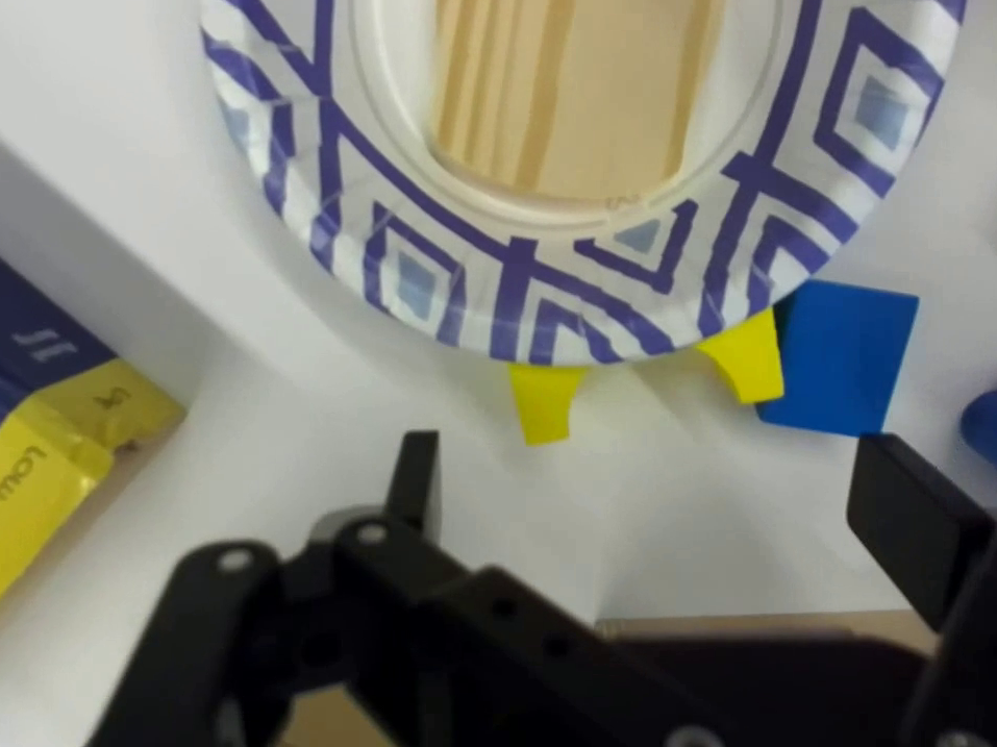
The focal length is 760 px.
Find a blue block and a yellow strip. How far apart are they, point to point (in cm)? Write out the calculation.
Blue block: pixel (847, 323), depth ≈ 18.0 cm
Yellow strip: pixel (36, 469), depth ≈ 16.9 cm
Difference across the image ≈ 18.7 cm
Depth difference = 18.0 - 16.9 = 1.1 cm
Straight-line distance = √(difference across the image² + depth difference²) = √(18.7² + 1.1²) = 18.7 cm
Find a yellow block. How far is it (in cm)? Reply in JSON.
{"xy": [740, 349], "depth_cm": 17.0}
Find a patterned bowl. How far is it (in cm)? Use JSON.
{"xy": [546, 287], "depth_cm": 17.3}
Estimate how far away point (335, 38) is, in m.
0.170
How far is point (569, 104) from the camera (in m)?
0.178
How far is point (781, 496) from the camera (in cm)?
21.2
